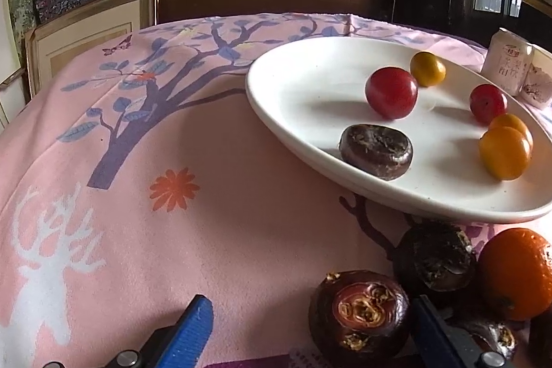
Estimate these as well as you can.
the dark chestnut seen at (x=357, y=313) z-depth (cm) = 10.2
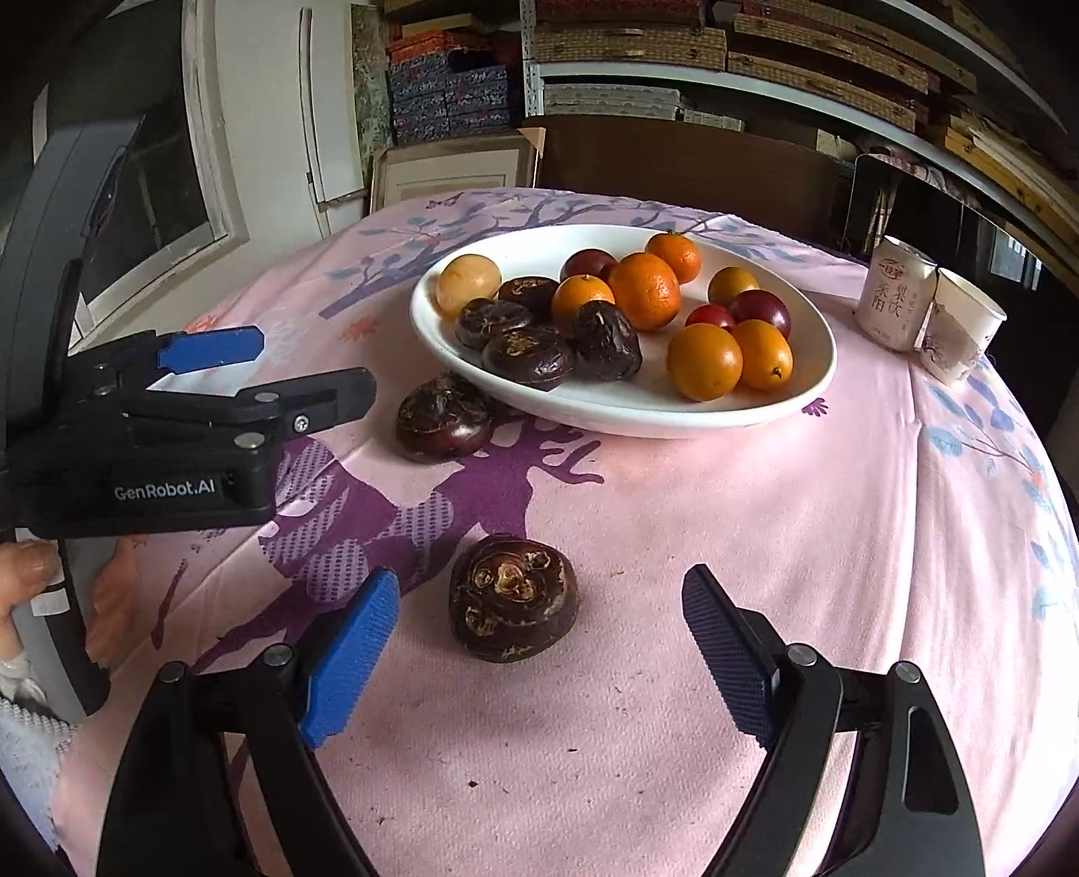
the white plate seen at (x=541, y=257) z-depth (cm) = 30.3
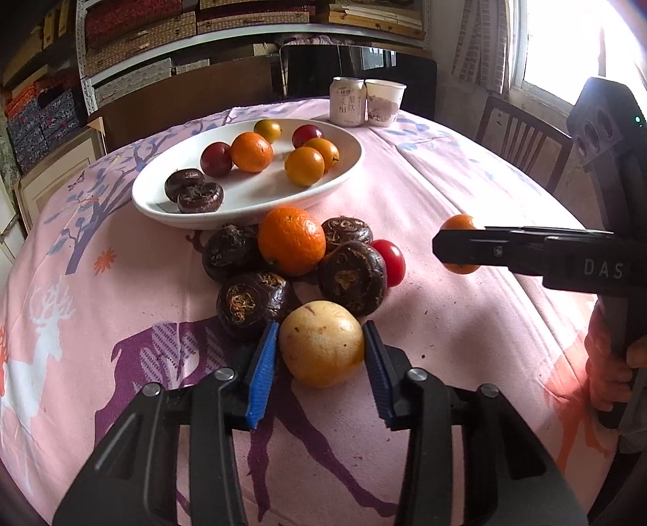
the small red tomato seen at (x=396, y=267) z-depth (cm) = 14.8
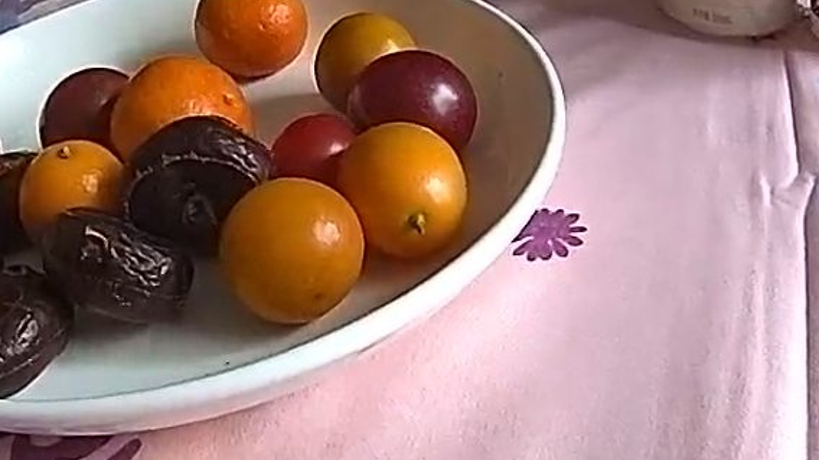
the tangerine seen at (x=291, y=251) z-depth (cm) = 21.8
